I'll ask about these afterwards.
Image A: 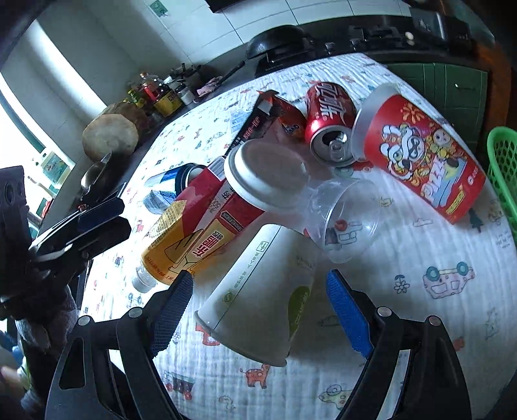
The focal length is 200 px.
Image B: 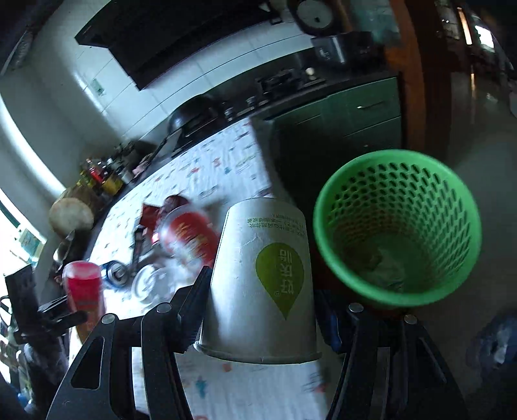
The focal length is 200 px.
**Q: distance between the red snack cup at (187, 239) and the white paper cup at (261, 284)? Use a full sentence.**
The direct distance between the red snack cup at (187, 239) and the white paper cup at (261, 284) works out to 7.3 inches.

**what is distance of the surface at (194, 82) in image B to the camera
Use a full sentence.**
From where the picture was taken, the surface at (194, 82) in image B is about 36.5 inches away.

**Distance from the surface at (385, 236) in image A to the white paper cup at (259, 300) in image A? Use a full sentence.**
Measured in 3D, the distance from the white paper cup at (259, 300) in image A to the surface at (385, 236) in image A is 4.6 inches.

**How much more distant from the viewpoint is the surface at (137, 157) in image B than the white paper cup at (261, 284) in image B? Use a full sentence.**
From the viewpoint, the surface at (137, 157) in image B is farther than the white paper cup at (261, 284) in image B by approximately 38.4 inches.

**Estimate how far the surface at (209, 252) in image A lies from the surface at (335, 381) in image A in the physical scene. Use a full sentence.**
The surface at (209, 252) in image A lies at a distance from the surface at (335, 381) in image A of about 6.5 inches.

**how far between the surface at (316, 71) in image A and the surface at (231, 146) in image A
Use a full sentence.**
The surface at (316, 71) in image A and the surface at (231, 146) in image A are 14.9 inches apart.

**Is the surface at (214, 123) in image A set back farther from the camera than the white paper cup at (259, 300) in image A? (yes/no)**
Yes.

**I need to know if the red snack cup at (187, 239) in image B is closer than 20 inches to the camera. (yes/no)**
Yes.

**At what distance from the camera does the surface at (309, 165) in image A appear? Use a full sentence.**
The surface at (309, 165) in image A sits 8.8 inches from the camera.

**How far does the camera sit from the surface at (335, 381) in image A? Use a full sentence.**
Looking through the camera, the surface at (335, 381) in image A is about 4.0 inches away.

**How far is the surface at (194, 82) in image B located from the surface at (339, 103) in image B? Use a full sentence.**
distance from the surface at (194, 82) in image B to the surface at (339, 103) in image B is roughly 32.6 inches

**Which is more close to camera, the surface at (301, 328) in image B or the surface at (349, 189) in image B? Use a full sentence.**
In the comparison between the surface at (301, 328) in image B and the surface at (349, 189) in image B, the closer to the camera is the surface at (301, 328) in image B.

